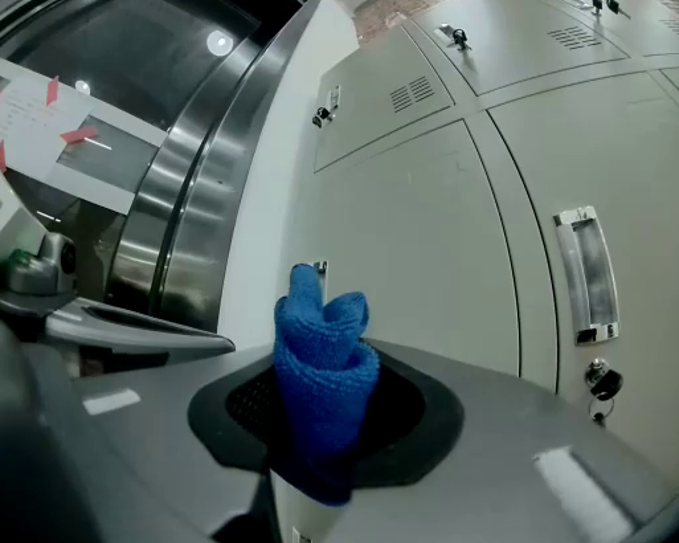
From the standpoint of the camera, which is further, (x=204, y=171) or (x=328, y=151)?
(x=328, y=151)

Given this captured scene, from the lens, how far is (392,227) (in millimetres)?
217

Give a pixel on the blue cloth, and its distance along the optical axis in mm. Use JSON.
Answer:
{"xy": [323, 356], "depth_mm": 71}

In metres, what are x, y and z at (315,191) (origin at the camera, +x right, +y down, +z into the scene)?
(-0.041, -0.138, 0.325)

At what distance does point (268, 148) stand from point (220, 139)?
12.0 centimetres

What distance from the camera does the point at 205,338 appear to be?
11.2cm

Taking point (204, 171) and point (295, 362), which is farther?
point (204, 171)

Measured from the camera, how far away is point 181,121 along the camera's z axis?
1.147 feet

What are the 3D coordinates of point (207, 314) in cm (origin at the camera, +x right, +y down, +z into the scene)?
(-16.8, 5.9, 22.8)

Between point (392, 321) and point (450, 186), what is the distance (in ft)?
0.493

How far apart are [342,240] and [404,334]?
139 millimetres

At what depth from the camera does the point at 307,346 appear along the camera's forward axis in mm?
71

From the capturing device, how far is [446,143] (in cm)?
18.6

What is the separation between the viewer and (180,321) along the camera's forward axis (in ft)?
0.662

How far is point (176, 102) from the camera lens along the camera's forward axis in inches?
12.99

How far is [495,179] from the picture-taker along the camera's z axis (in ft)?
0.492

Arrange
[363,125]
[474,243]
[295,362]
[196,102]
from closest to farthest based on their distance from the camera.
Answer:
[295,362], [474,243], [363,125], [196,102]

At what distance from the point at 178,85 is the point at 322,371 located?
763mm
